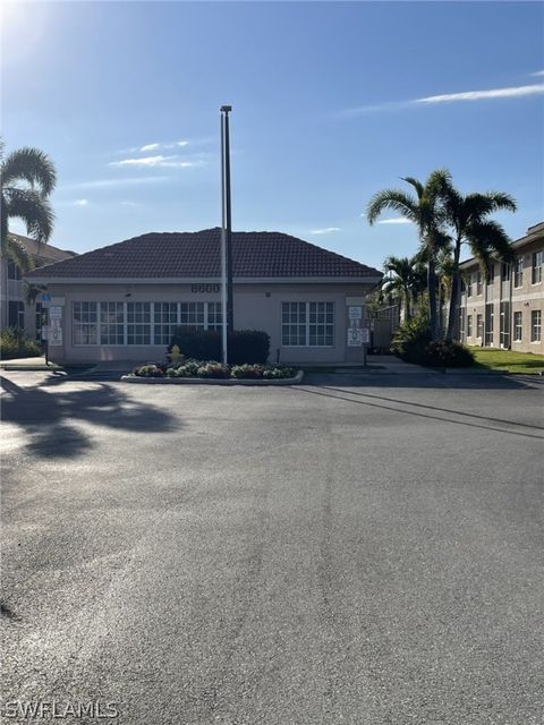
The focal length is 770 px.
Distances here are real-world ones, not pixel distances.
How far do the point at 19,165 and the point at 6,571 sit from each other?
81.9 ft

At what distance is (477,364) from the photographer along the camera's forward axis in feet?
93.8

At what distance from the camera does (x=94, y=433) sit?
12.0 m

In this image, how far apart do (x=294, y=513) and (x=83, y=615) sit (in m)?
2.82

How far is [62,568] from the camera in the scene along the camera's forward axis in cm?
558

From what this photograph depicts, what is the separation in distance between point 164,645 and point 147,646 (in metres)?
0.09

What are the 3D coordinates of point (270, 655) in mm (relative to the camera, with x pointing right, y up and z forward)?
(-9, -1569, 4137)

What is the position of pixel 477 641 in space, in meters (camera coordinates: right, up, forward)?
(1.15, -1.57, 4.33)

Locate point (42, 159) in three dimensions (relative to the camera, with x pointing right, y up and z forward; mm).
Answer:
(-8315, 7370, 27984)

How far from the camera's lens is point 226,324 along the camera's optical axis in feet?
79.8

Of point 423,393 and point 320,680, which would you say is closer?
point 320,680

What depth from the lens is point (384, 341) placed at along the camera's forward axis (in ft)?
137

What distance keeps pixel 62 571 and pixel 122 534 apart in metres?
1.00

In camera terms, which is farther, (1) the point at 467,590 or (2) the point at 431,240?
(2) the point at 431,240

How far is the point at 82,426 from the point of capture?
12773 mm

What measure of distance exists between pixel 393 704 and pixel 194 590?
1856mm

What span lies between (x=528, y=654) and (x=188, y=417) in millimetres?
10504

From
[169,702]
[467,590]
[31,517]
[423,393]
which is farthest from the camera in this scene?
[423,393]

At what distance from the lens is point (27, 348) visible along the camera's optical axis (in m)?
35.7

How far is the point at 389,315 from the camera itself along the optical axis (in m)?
69.8

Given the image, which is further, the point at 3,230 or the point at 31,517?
the point at 3,230

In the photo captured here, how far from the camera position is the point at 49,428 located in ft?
41.0

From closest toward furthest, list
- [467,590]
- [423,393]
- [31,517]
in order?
1. [467,590]
2. [31,517]
3. [423,393]
